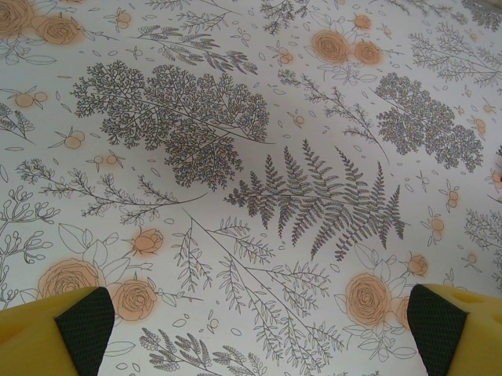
Q: distance camera the bare floral table cover at pixel (256, 168)
A: I'd estimate 251 millimeters.
